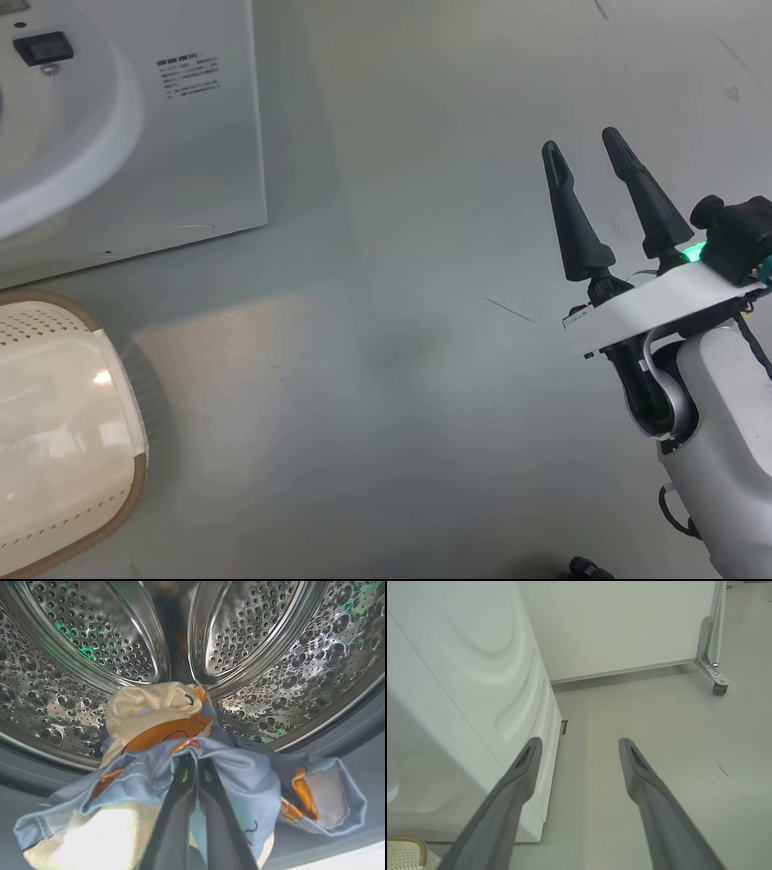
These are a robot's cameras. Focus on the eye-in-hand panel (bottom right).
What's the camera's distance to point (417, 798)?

29.1 cm

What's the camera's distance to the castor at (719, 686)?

67.5 cm

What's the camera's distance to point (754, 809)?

41.2 cm

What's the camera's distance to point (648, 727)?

64.9 cm

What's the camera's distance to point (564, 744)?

66.1 cm

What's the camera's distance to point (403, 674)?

17.0 cm

